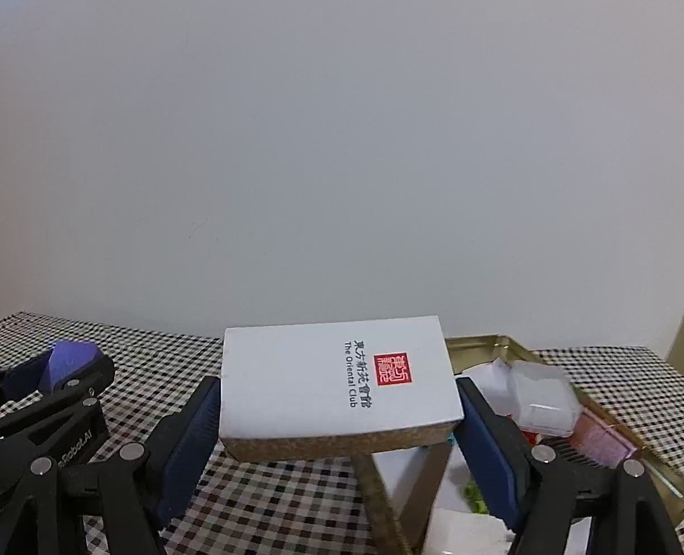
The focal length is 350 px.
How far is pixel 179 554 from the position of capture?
0.435 feet

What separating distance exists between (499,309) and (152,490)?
397mm

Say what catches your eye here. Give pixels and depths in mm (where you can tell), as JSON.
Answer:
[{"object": "open gold tin", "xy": [670, 481]}, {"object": "white box", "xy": [331, 384], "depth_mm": 99}]

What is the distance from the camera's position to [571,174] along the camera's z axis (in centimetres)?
33.2

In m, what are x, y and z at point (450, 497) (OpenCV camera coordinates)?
(0.071, 0.142, 0.185)

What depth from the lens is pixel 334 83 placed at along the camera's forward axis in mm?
323

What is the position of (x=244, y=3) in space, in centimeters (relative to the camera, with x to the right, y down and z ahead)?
(-11.0, -31.9, 29.5)

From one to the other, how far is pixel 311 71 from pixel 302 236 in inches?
7.16

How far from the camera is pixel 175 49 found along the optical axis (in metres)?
0.314

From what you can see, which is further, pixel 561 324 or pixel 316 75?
pixel 561 324

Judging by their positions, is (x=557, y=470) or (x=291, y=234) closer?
(x=557, y=470)

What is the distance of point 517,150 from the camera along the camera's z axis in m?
0.331

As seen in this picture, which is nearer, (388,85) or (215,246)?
(388,85)

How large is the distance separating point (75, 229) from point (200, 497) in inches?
16.09

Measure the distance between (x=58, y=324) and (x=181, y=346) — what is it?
25.0 cm

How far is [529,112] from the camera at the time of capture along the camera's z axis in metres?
0.317

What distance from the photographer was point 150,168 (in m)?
0.357

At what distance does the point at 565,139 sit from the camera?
0.321m
